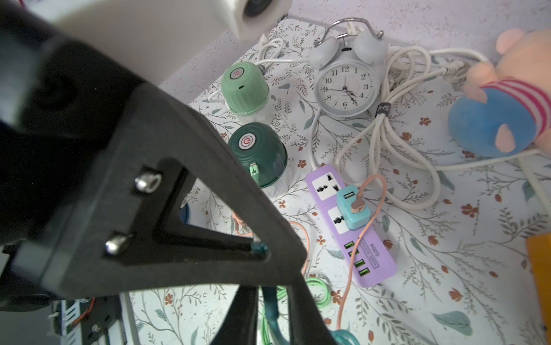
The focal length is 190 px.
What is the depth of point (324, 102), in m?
0.358
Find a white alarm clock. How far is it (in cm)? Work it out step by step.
Position in the image: (347, 58)
Opposite edges: (310, 53), (383, 80)
Apparent size = sqrt((383 - 310)**2 + (80 - 53)**2) = 78 px
Real size ~ 12.0 cm
Distance from the camera = focal length * real size / apparent size = 190 * 12.0 / 78 = 29.2 cm
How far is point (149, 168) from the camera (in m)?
0.059
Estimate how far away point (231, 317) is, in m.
0.065
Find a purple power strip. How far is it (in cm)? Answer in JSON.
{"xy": [376, 267], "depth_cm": 22.9}
